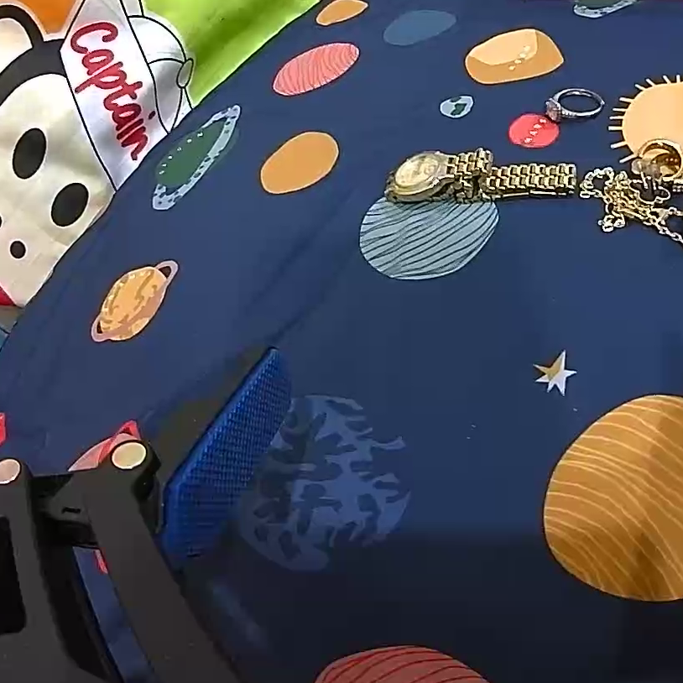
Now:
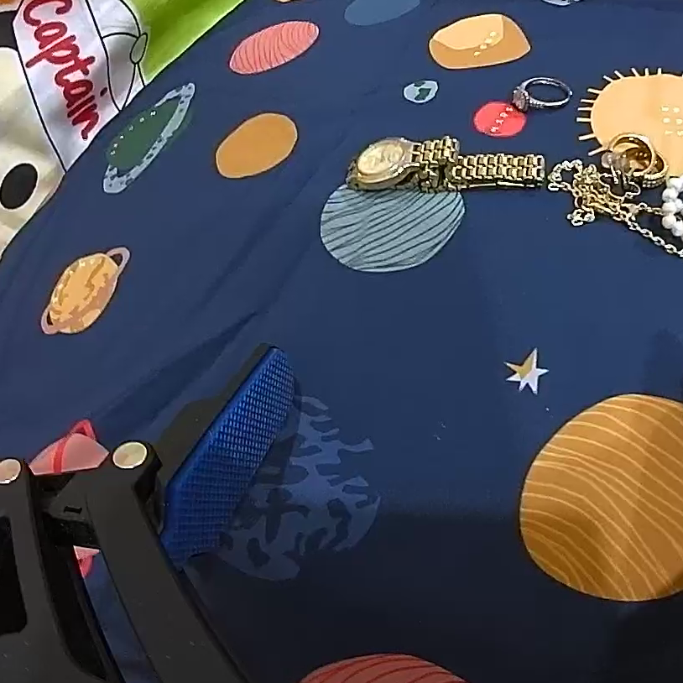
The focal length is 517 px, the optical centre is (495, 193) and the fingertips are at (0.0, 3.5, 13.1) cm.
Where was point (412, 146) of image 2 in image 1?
[447, 159]
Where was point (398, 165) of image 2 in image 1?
[434, 177]
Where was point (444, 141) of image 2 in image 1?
[477, 153]
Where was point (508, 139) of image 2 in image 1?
[541, 150]
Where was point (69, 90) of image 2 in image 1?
[118, 113]
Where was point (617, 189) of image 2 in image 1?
[647, 194]
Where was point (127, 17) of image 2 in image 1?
[173, 43]
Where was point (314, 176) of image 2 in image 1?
[354, 190]
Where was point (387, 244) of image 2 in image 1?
[423, 253]
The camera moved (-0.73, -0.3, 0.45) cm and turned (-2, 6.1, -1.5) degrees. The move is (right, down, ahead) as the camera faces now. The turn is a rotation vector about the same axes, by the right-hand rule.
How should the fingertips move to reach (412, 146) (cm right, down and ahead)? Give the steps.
Same point in image 1: (447, 159)
Lens distortion: small
Without the rotation = (447, 159) rotated by (2, -6.1, 1.5) degrees = (392, 138)
Shift in x = 392 - 412 = -20 px
Pixels from centre = 392 - 495 = -103 px
Depth = (focal length · move right - pixels from centre · move ahead) / shift = (517 · (-0.73) - (-103) · 0.45) / (-20) = (-377.41 - (-46.35)) / (-20) = -331.06 / (-20) = 16.6 cm
Right of the camera = (x - centre x) · depth / focal length = (412 - 495) · 16.6 / 517 = -2.7 cm
Down from the camera = (y - centre y) · depth / focal length = (146 - 193) · 16.6 / 517 = -1.5 cm
Offset = (right, down, depth) - fingertips = (-2.7, -1.5, 16.6) - (0.0, 3.5, 13.1) = (-2.7, -5.0, 3.5) cm
Between the fingers? no
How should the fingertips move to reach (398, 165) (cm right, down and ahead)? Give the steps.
Same point in image 1: (434, 177)
Lens distortion: small
Without the rotation = (434, 177) rotated by (2, -6.1, 1.5) degrees = (378, 156)
Shift in x = 378 - 398 = -20 px
Pixels from centre = 378 - 495 = -117 px
Depth = (focal length · move right - pixels from centre · move ahead) / shift = (517 · (-0.73) - (-117) · 0.45) / (-20) = (-377.41 - (-52.65)) / (-20) = -324.76 / (-20) = 16.2 cm
Right of the camera = (x - centre x) · depth / focal length = (398 - 495) · 16.2 / 517 = -3.0 cm
Down from the camera = (y - centre y) · depth / focal length = (165 - 193) · 16.2 / 517 = -0.9 cm
Offset = (right, down, depth) - fingertips = (-3.0, -0.9, 16.2) - (0.0, 3.5, 13.1) = (-3.0, -4.4, 3.1) cm
Between the fingers? no
